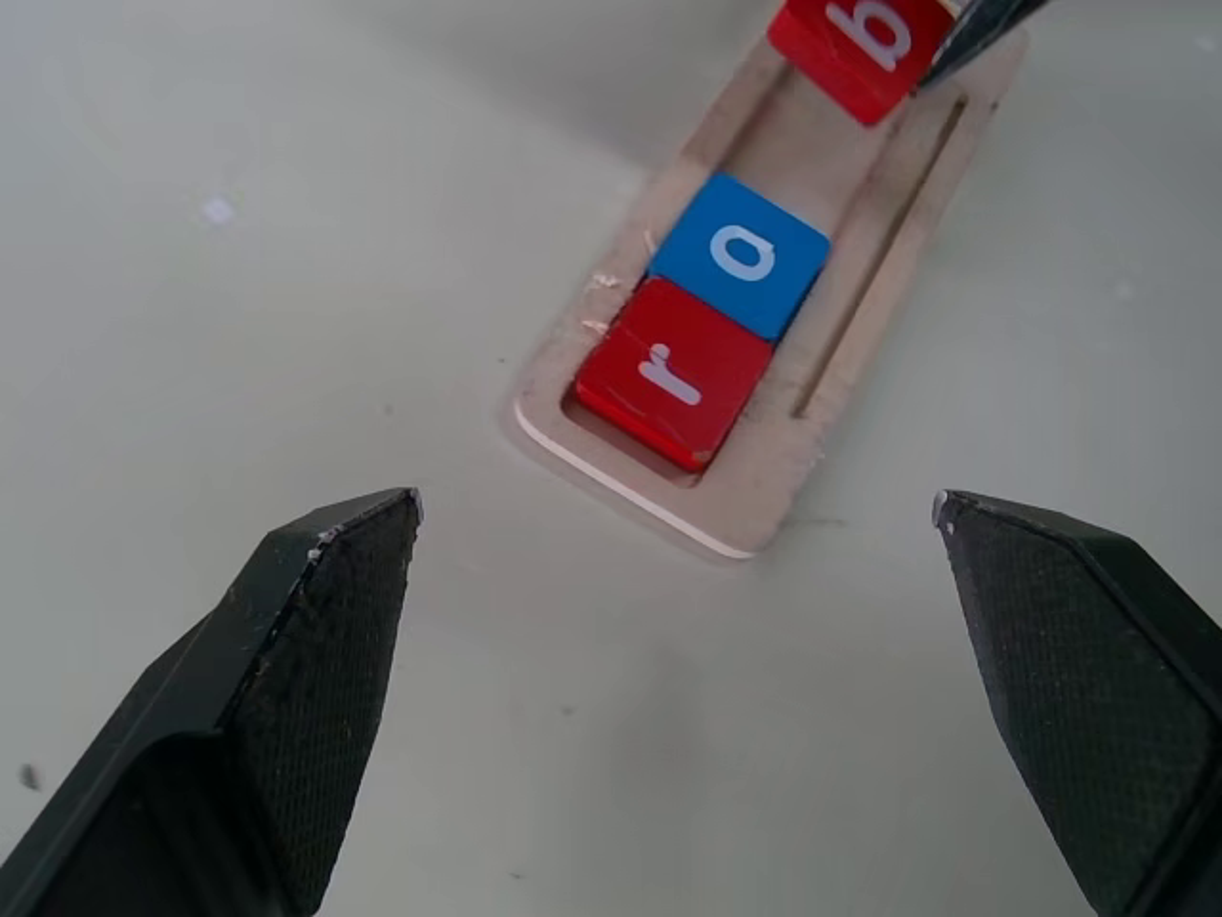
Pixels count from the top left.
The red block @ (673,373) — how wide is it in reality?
3.1 centimetres
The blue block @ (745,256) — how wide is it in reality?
3.1 centimetres
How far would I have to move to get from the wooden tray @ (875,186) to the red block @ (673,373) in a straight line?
7.3 centimetres
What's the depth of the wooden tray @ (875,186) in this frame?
17.6 centimetres
